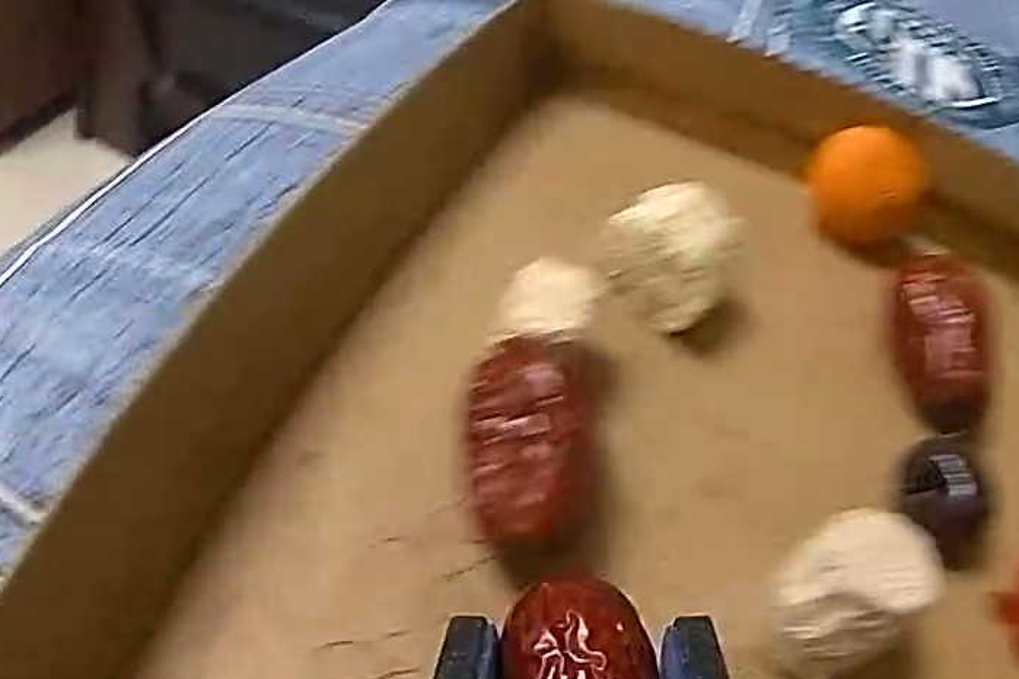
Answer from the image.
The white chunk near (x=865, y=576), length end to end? roughly 3.6 centimetres
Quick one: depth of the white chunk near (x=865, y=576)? roughly 14.7 centimetres
